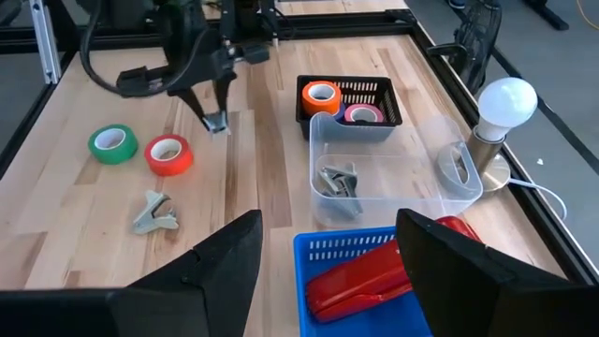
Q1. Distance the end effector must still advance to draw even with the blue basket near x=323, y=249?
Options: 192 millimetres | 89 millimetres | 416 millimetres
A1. 192 millimetres

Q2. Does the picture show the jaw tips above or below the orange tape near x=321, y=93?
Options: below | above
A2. below

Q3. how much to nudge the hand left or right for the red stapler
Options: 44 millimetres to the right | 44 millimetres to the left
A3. 44 millimetres to the right

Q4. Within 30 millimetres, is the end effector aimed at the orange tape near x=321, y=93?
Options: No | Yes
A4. Yes

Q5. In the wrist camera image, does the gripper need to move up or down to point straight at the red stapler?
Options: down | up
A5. down

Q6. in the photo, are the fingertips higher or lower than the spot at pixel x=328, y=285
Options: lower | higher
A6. higher

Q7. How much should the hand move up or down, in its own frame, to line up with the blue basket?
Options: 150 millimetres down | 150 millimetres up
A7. 150 millimetres down

